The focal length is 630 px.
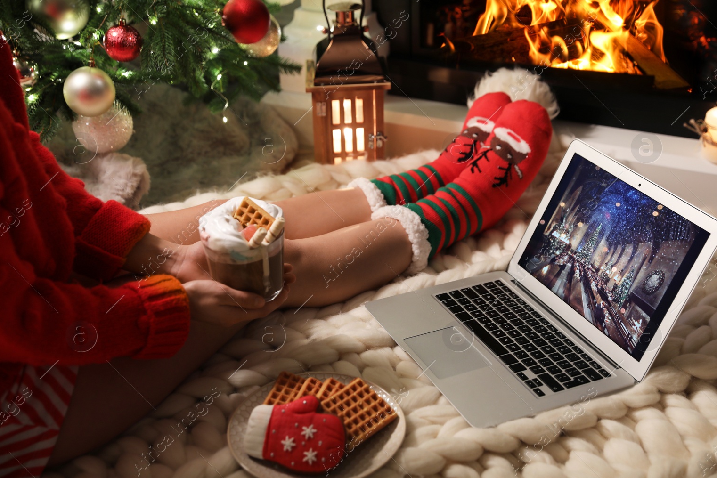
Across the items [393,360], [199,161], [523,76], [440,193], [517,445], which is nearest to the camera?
[517,445]

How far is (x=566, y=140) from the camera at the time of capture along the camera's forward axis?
1311 mm

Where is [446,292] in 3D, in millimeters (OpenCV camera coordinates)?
(136, 82, 964)

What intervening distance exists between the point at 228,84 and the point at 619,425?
1.45 m

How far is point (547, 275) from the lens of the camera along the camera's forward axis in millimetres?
938

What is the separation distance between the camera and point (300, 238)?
103cm

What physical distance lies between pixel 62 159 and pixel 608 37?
125cm

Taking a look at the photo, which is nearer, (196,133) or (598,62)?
(598,62)

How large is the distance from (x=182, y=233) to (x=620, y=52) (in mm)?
1005

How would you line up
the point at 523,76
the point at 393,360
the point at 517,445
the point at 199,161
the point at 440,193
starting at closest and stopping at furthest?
the point at 517,445
the point at 393,360
the point at 440,193
the point at 523,76
the point at 199,161

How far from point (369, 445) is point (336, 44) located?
0.85 metres

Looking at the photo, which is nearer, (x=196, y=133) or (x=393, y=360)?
(x=393, y=360)

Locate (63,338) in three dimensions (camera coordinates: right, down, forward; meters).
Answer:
(-0.31, 0.10, 0.65)

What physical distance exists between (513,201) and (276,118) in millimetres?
700

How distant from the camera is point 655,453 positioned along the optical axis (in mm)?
710

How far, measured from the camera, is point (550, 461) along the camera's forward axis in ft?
2.33

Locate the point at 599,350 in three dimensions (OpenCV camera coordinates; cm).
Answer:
(32, 15, 83)

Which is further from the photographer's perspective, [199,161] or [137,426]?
[199,161]

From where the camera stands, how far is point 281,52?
1639 mm

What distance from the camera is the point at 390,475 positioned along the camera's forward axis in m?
0.69

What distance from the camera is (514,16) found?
1.45m

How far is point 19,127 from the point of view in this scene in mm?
654

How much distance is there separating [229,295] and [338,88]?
0.71m
